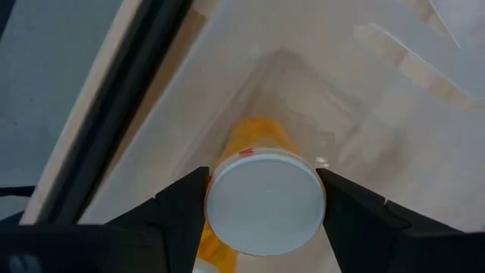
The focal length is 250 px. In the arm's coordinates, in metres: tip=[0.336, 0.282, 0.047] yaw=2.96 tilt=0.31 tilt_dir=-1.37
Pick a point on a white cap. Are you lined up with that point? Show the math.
White cap: at (264, 201)
Spot straight below the gripper: (267, 181)
Gap right in the picture ~ 0.000 m
Gap up in the picture ~ -0.004 m
Picture right, in the arm's axes = (cos(yaw), sin(yaw)) = (cos(2.96), sin(2.96)) = (-0.984, 0.181)
Picture up, in the arm's axes = (-sin(yaw), cos(yaw)) = (-0.181, -0.984)
Move = gap right * picture right + gap up * picture up = 0.000 * (-0.984, 0.181) + (-0.004) * (-0.181, -0.984) = (0.001, 0.004) m
New position = tip + move = (0.336, 0.282) + (0.001, 0.004) = (0.337, 0.286) m
Length of the move = sqrt(0.001**2 + 0.004**2) = 0.004 m
Lined up (within 0.02 m)? 0.004 < 0.02, so yes
